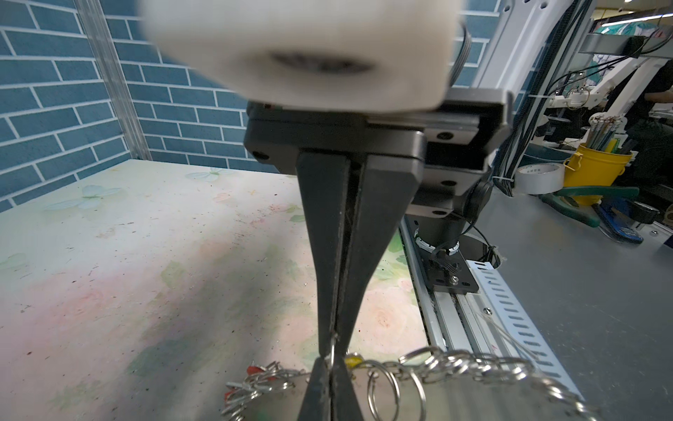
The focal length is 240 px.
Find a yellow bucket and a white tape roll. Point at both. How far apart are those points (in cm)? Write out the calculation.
Yellow bucket: pixel (592, 167), depth ≈ 54.1 cm
White tape roll: pixel (538, 179), depth ≈ 57.1 cm
Offset across the image ≈ 9.8 cm
Depth offset = 57.1 - 54.1 = 3.0 cm
Distance = sqrt(offset across the image^2 + depth offset^2) = sqrt(9.8^2 + 3.0^2) = 10.2 cm
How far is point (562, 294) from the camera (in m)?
0.33
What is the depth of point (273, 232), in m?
0.41
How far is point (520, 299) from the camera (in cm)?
32.5
